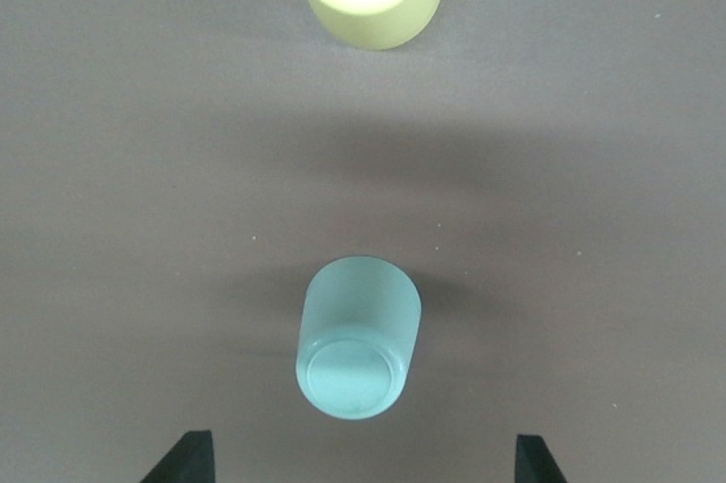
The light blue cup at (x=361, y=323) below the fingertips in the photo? No.
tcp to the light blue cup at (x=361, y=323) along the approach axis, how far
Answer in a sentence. The axial distance from the jaws to the light blue cup at (x=361, y=323) is 99 millimetres.
